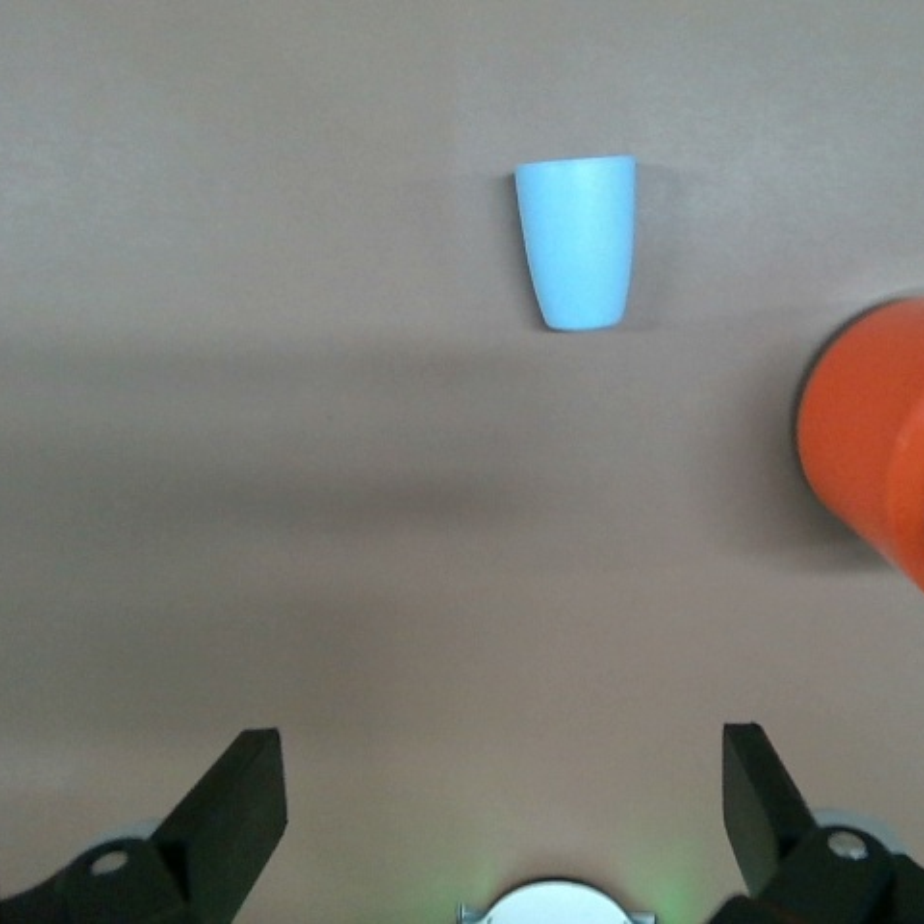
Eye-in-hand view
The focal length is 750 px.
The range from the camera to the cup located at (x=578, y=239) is 46.4 cm.
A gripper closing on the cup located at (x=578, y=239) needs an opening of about 7.1 cm.
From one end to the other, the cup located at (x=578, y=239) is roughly 10.6 cm.
